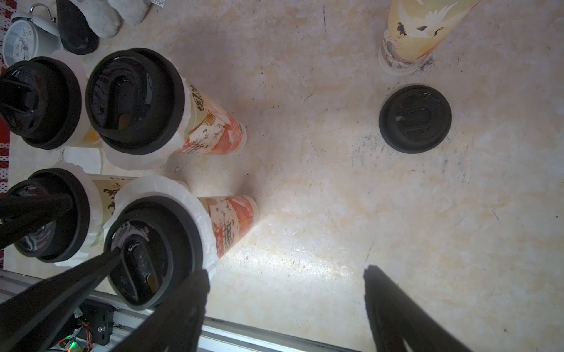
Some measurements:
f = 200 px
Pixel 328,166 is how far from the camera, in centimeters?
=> 31.2
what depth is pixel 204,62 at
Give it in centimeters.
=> 36.7
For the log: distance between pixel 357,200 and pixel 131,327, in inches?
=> 19.4
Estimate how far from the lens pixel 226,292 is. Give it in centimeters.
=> 34.7
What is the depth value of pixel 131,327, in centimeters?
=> 39.2
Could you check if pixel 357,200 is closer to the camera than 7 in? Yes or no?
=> No
